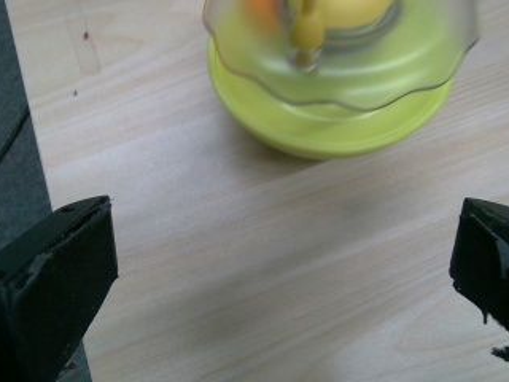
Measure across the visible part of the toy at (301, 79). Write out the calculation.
Physical span ≈ 7.4 cm
Edges: (210, 79), (449, 79)
Span in pixels = 449 - 210 = 239 px
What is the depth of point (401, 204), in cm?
14.7
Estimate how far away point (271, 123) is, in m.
0.11
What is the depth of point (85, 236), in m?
0.08
